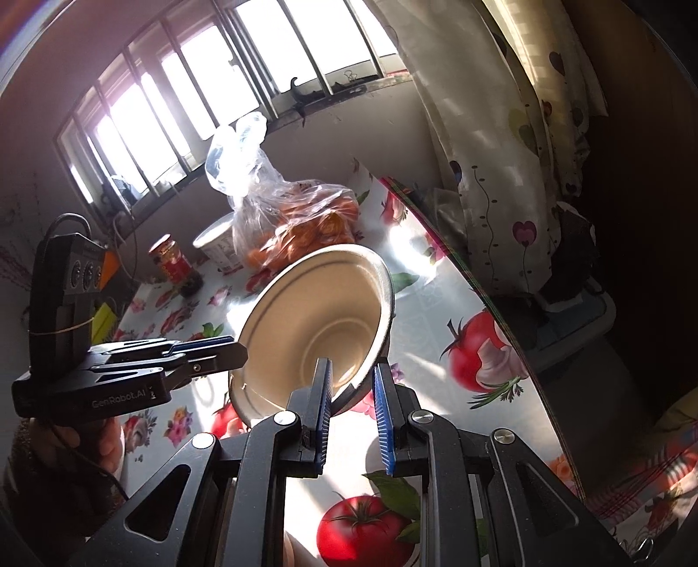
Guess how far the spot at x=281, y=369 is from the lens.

0.193 meters

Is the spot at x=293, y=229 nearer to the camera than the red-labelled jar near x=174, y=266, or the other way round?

the spot at x=293, y=229

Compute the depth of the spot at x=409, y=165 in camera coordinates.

0.604 meters

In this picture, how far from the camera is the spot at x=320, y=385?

0.100 meters

